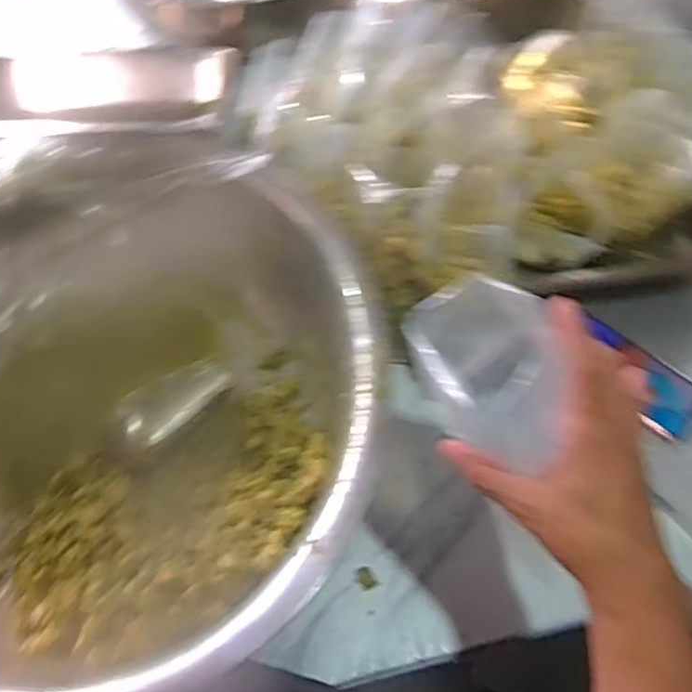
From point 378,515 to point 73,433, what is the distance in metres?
0.386

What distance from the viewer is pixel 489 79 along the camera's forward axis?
2.350 feet

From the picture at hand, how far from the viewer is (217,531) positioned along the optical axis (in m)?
0.562

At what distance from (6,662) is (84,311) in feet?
1.321

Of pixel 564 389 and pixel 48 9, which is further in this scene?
pixel 48 9

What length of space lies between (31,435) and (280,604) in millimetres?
417

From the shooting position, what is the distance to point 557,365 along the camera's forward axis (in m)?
0.379

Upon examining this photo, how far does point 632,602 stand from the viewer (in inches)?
14.50

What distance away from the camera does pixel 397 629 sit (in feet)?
2.015

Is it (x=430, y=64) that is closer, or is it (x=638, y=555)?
(x=638, y=555)

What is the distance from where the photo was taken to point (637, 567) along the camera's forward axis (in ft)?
1.216

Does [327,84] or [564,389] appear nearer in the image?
[564,389]

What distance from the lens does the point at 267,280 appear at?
0.697 m

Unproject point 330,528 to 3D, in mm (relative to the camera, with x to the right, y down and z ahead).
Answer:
(-16, 136, 496)

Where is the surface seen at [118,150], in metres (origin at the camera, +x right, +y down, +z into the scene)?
(-0.273, -0.233, 0.685)

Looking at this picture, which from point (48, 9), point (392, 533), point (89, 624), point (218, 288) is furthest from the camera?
point (48, 9)

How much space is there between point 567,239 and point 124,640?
1.713 feet

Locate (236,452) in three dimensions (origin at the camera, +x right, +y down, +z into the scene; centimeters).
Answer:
(-11.6, 10.8, 64.7)

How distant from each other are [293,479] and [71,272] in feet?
1.326

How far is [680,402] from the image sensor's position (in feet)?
2.390

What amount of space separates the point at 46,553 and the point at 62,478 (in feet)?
0.244

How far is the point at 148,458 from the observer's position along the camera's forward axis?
0.645 metres

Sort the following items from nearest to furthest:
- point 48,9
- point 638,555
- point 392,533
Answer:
1. point 638,555
2. point 392,533
3. point 48,9
